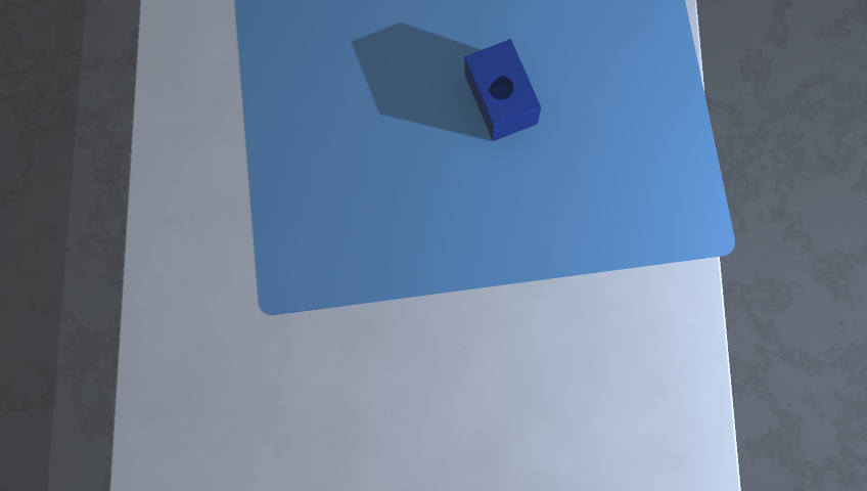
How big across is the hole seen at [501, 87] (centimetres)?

2.2

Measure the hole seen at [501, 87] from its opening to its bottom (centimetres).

1.9

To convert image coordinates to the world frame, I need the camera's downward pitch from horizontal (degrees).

78

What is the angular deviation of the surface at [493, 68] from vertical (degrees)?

90

